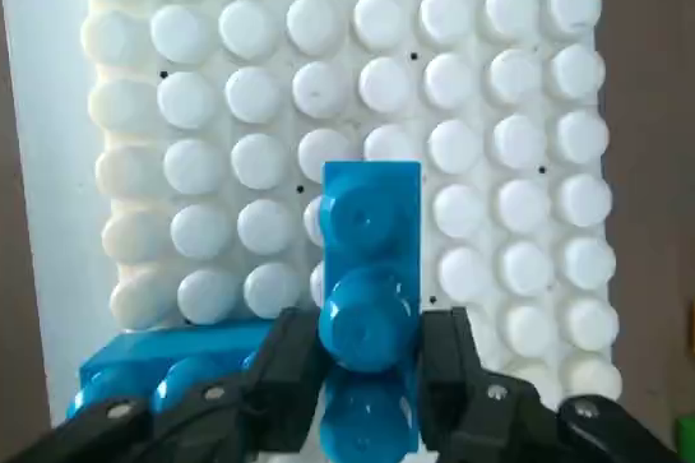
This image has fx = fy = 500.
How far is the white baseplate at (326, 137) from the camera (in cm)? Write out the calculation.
Real span ~ 24.0 cm
Edge pixels: (104, 149), (603, 124)
Span in pixels = sqrt((603 - 104)**2 + (149 - 124)**2) = 500 px
Depth = focal length * real span / span in pixels = 500 * 24.0 / 500 = 24.0 cm
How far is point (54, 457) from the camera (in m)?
0.08
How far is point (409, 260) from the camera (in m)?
0.14
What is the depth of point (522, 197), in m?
0.24
